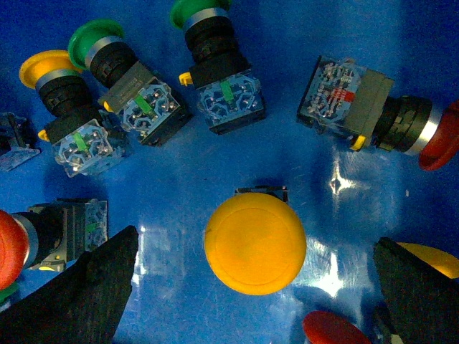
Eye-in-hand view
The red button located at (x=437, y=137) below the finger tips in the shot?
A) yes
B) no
B)
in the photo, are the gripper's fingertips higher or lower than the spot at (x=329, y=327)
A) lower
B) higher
B)
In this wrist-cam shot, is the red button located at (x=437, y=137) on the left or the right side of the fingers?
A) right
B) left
A)
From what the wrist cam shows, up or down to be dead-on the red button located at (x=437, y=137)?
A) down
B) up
B)
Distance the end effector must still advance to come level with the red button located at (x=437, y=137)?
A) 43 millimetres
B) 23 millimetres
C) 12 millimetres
A)
